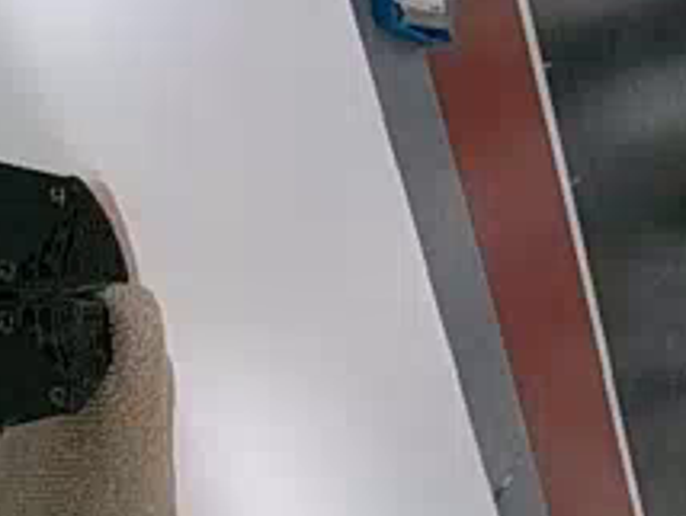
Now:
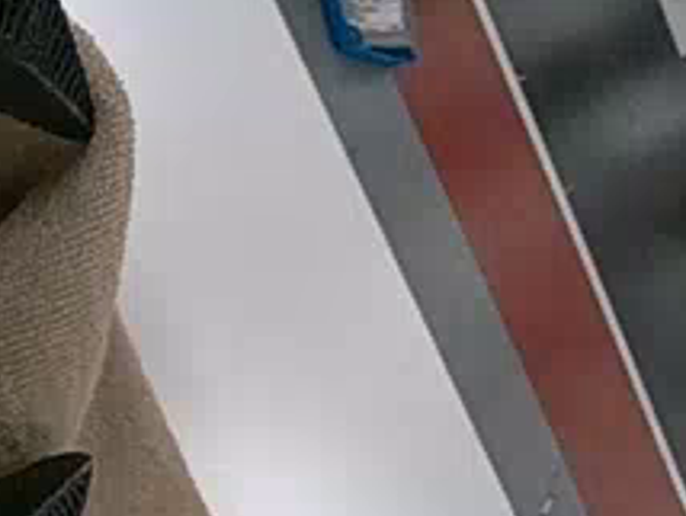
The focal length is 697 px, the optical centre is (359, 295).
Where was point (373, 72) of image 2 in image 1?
[409, 51]
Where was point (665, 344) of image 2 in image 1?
[640, 340]
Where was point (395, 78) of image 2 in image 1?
[429, 59]
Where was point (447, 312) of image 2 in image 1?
[443, 291]
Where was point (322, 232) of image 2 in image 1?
[388, 293]
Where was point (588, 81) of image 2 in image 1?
[611, 73]
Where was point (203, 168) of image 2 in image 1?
[309, 243]
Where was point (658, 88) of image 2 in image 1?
[678, 84]
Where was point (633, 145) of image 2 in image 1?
[643, 142]
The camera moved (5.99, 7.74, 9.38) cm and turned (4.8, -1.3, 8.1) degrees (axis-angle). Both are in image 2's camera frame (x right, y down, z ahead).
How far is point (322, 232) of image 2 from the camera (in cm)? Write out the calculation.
In image 1: (388, 293)
Lens distortion: small
Corrected for the turn = (388, 293) rotated by (-4.8, 1.3, -8.1) degrees = (407, 346)
Parallax in y = 346 − 232 = 114 px
Pixels from centre = 346 − 295 = 51 px
Depth = (focal length × move down − pixels from centre × move ahead) ÷ parallax = (697 × 7.74 − 51 × 9.38) ÷ 114 = (5394.78 − 478.38) ÷ 114 = 4916.4 ÷ 114 = 43.1 cm
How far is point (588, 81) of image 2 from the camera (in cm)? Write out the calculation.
In image 1: (611, 73)
Lens distortion: small
Corrected for the turn = (611, 73) rotated by (-4.8, 1.3, -8.1) degrees = (593, 101)
Parallax in y = 101 − 81 = 20 px
Pixels from centre = 101 − 295 = -194 px
Depth = (focal length × move down − pixels from centre × move ahead) ÷ parallax = (697 × 7.74 − (-194) × 9.38) ÷ 20 = (5394.78 − (-1819.72)) ÷ 20 = 7214.5 ÷ 20 = 360.7 cm
